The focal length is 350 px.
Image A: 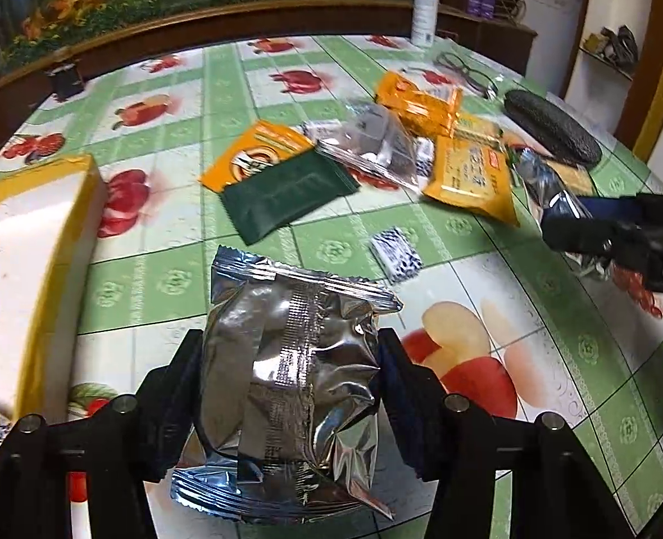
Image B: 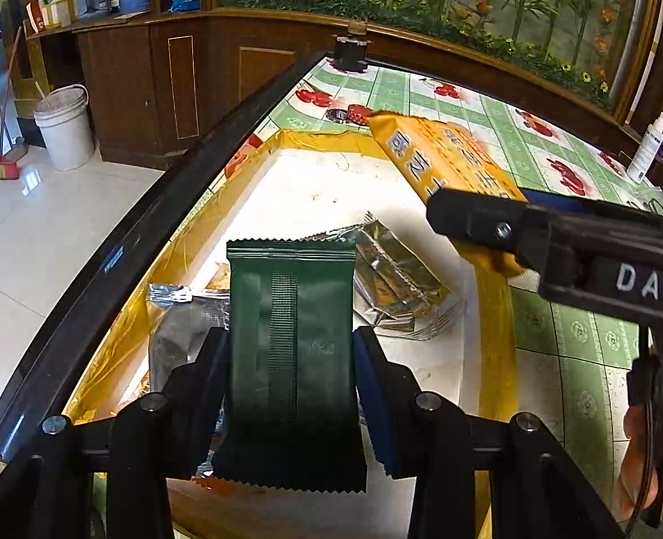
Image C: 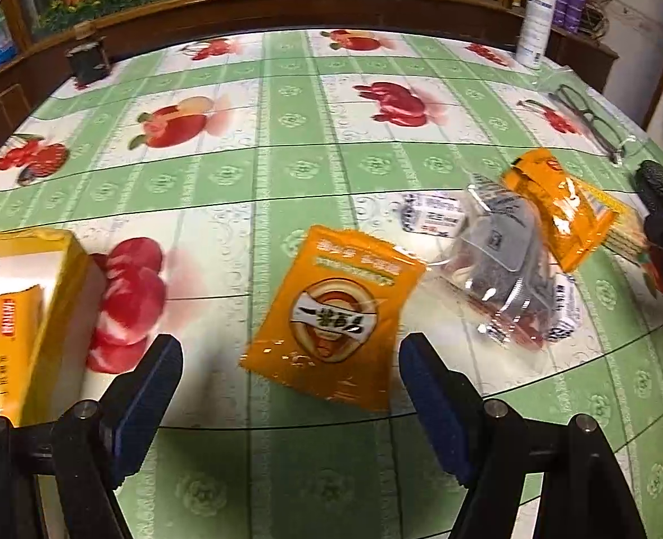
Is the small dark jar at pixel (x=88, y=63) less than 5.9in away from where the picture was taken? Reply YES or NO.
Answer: NO.
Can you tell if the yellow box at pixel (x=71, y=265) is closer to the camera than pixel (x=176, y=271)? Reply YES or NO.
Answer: YES.
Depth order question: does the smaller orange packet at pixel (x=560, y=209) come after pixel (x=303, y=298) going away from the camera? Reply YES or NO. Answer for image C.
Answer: YES.
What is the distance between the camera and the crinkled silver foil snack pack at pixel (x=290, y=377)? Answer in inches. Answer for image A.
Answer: Approximately 3.8in.
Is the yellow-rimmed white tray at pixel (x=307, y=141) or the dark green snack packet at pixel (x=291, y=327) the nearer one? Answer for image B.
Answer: The dark green snack packet.
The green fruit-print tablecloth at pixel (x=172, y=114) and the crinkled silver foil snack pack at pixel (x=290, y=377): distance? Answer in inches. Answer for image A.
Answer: Approximately 14.2in.
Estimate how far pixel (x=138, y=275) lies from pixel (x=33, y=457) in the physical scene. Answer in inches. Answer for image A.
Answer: Approximately 6.7in.
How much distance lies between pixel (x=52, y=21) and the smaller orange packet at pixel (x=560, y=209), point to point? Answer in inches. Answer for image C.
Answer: Approximately 56.5in.
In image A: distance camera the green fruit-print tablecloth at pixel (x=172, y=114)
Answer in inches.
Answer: Approximately 13.3in.
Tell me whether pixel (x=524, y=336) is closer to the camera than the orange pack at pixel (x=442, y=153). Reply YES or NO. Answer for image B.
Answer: NO.
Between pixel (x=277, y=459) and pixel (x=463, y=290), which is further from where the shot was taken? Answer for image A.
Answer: Pixel (x=463, y=290).
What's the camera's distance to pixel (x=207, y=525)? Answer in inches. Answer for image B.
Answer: Approximately 4.6in.
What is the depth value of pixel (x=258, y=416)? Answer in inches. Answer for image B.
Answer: Approximately 4.2in.
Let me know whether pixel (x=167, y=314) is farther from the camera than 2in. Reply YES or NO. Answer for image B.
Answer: YES.
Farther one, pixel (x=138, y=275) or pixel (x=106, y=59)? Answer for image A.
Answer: Pixel (x=106, y=59).
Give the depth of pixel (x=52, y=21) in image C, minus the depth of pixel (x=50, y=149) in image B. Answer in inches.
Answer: -23.3in.
